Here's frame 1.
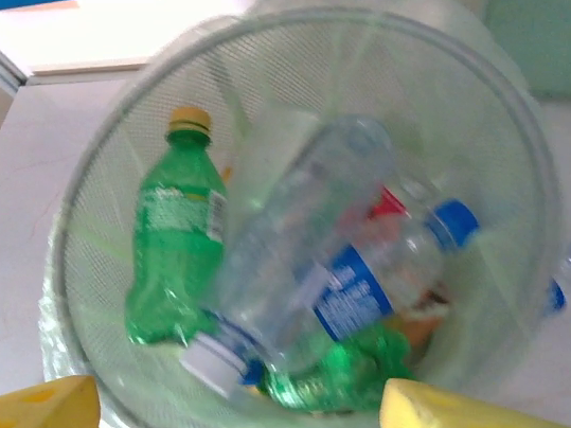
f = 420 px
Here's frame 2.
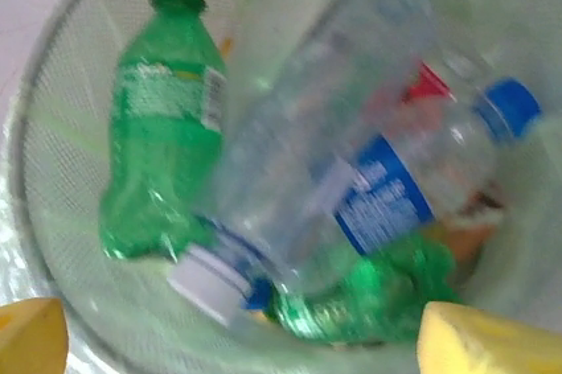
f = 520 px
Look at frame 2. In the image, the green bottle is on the left.
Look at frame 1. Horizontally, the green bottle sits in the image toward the left.
